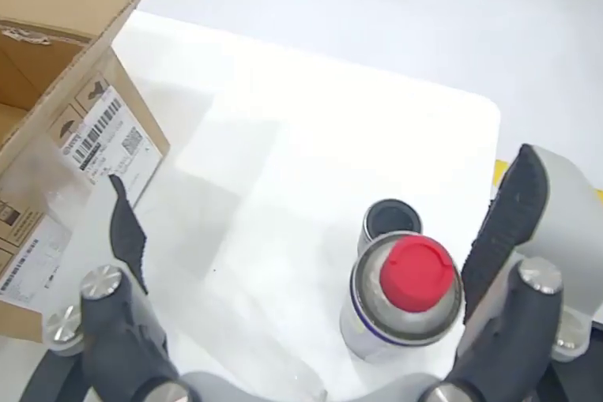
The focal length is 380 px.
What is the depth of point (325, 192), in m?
0.421
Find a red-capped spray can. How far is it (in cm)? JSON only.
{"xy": [413, 281], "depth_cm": 18.5}
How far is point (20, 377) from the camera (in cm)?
32.4
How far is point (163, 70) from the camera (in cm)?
52.5
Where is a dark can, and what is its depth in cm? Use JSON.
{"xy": [391, 219], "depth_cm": 33.4}
